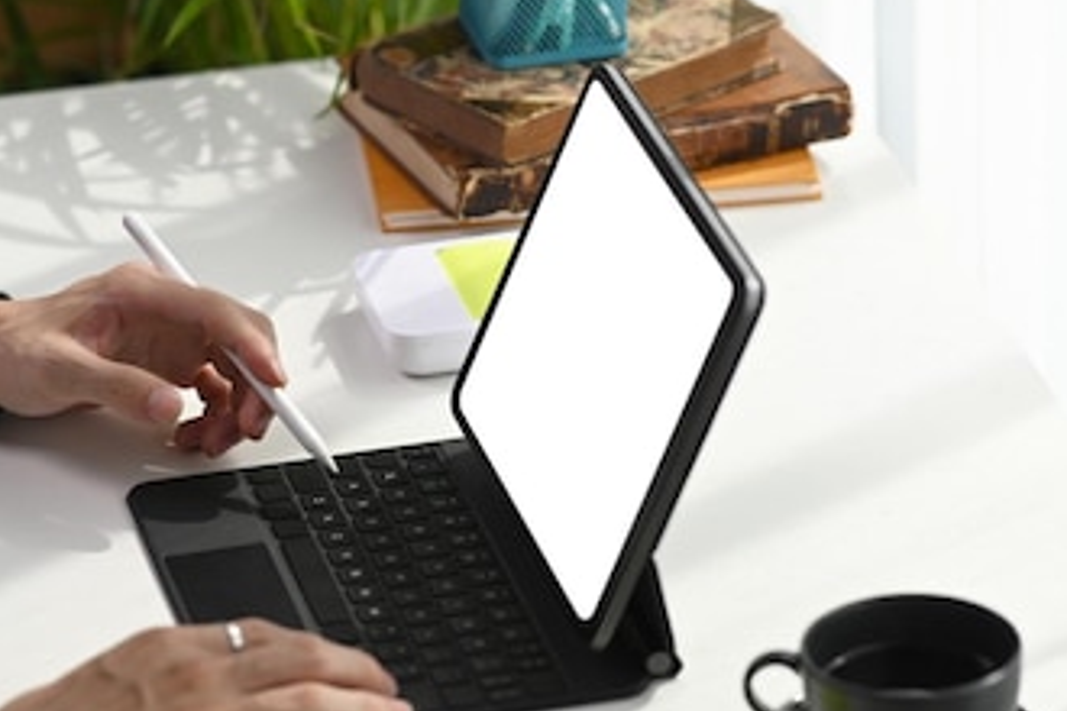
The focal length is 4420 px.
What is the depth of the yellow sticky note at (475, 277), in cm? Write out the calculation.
Edges: (475, 237), (475, 320)
Physical size ≈ 4.4 cm
Apparent size = 320 − 237 = 83 px
Depth = focal length × physical size ÷ apparent size = 4420 × 4.4 ÷ 83 = 234.3 cm
